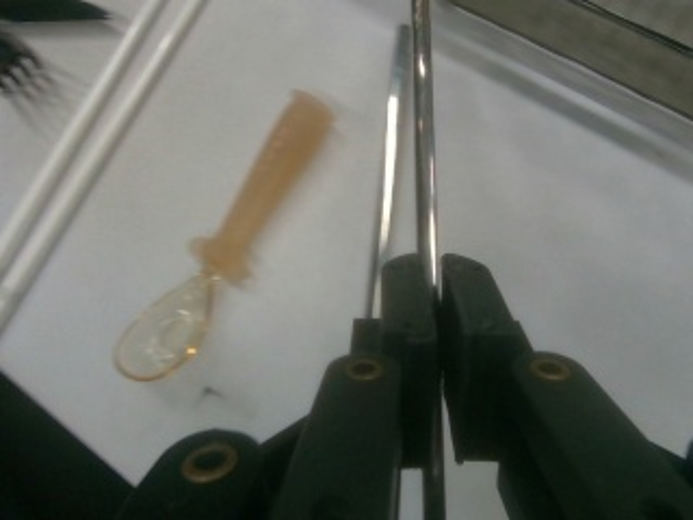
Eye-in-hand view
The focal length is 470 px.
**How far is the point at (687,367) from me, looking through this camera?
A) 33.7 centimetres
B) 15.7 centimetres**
B

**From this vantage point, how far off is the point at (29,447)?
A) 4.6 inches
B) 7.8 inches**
B

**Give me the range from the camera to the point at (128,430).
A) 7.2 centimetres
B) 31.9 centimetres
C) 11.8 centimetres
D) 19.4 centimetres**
D

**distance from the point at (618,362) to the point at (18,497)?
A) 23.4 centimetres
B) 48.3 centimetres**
A

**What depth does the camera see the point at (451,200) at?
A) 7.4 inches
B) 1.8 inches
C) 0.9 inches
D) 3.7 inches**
A

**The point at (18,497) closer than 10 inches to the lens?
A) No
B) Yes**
B

